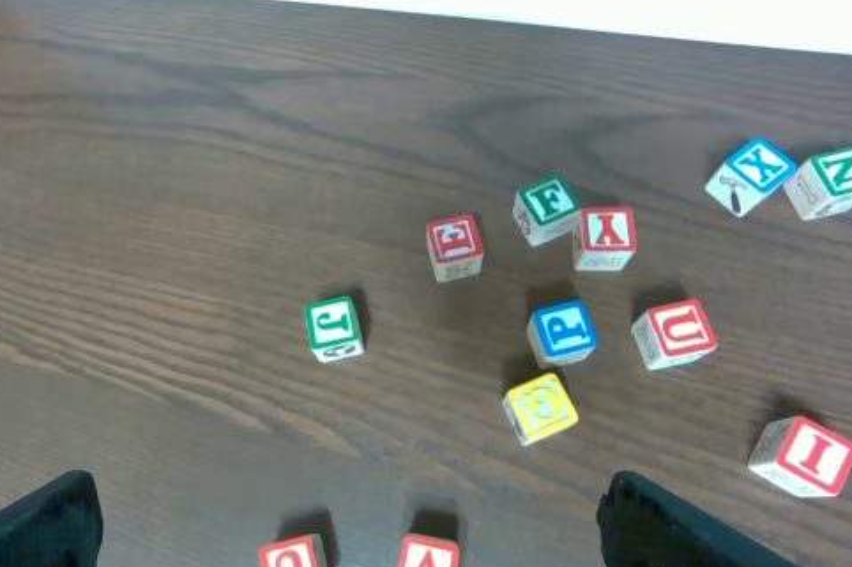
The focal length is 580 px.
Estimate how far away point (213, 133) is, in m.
0.46
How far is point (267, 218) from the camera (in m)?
0.43
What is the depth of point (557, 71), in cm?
43.1
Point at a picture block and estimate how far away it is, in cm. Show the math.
Location: (453, 232)
Edges: (448, 220), (462, 276)
Size in pixels = sqrt((462 - 448)^2 + (276 - 220)^2) = 58 px
Physical size: about 3.8 cm
Depth = focal length * physical size / size in pixels = 580 * 3.8 / 58 = 38.0 cm
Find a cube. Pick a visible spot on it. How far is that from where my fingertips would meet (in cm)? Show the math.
Where the fingertips would meet: pixel (339, 505), depth: about 9.5 cm
Cube: pixel (833, 179), depth: about 34.0 cm
Forward = object depth - fingertip depth = 34.0 - 9.5 = 24.5 cm
Right of the fingertips: about 29.2 cm
Down from the fingertips: about -10.7 cm
Total distance = sqrt(forward^2 + right^2 + down^2) = sqrt(24.5^2 + 29.2^2 + (-10.7)^2) = 39.6 cm
